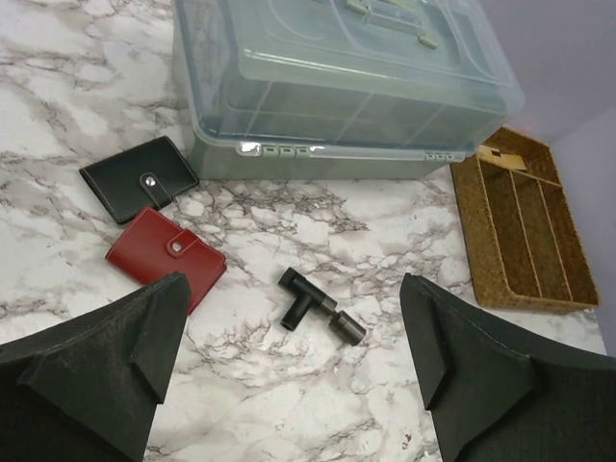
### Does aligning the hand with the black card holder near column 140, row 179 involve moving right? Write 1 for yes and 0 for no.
0

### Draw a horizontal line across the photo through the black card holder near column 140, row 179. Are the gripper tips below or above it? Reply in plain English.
The gripper tips appear below the black card holder near column 140, row 179 in the photo.

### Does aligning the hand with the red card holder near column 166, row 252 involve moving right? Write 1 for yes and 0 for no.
0

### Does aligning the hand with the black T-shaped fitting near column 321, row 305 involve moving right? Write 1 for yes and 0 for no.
1

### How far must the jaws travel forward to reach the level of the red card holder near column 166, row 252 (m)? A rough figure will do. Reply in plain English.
The along-axis distance from the fingertips to the red card holder near column 166, row 252 works out to 0.16 meters.

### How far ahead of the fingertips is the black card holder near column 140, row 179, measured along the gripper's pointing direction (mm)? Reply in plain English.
To be level with the black card holder near column 140, row 179, the gripper must still advance 234 millimeters.

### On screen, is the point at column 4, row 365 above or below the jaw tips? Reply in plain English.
The point at column 4, row 365 appears below the jaw tips in the image.

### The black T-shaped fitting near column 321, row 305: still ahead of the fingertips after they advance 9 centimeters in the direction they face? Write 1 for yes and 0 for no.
1

